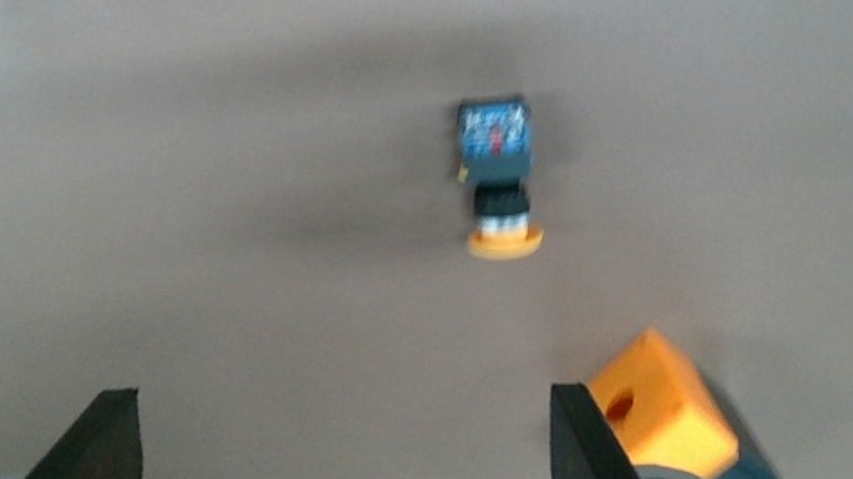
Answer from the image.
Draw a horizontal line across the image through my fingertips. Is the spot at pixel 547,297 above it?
Yes
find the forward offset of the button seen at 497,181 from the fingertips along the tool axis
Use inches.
8.2 inches
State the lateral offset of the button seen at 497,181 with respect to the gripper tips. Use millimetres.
Right: 69 millimetres
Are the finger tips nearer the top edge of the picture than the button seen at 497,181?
No
